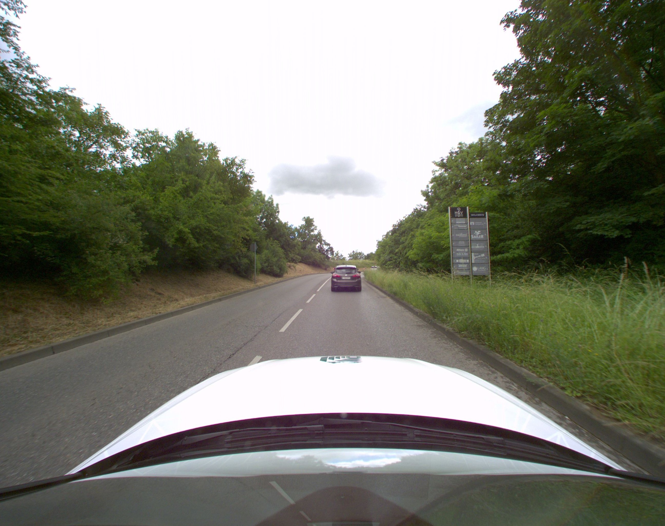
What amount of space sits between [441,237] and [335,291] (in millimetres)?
6328

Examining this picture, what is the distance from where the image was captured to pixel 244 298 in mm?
11389

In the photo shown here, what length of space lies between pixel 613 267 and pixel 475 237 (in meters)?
5.55

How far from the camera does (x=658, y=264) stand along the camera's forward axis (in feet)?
25.2

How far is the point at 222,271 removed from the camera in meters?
17.5

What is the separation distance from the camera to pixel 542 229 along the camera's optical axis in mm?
11978

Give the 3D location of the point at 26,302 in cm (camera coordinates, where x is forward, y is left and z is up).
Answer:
(604, 753, -98)

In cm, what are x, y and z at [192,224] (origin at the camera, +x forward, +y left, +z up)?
(1046, 607, 154)

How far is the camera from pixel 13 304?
231 inches

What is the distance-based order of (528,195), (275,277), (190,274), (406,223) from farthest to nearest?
1. (275,277)
2. (406,223)
3. (190,274)
4. (528,195)

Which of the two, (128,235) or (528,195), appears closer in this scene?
(128,235)

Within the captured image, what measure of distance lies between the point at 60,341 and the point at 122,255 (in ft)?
13.5

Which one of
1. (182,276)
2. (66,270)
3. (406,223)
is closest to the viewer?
(66,270)

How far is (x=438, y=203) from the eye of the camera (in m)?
20.2

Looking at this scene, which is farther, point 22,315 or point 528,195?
point 528,195

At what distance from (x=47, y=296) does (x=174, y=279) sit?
508 centimetres

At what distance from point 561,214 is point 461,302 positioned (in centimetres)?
790

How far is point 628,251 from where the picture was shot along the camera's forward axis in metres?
9.97

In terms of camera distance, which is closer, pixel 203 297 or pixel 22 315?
pixel 22 315

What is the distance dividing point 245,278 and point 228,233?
7327 millimetres

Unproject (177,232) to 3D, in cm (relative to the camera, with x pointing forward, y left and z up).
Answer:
(1020, 656, 119)

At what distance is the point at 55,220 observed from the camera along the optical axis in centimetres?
604

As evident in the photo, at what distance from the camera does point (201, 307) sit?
347 inches
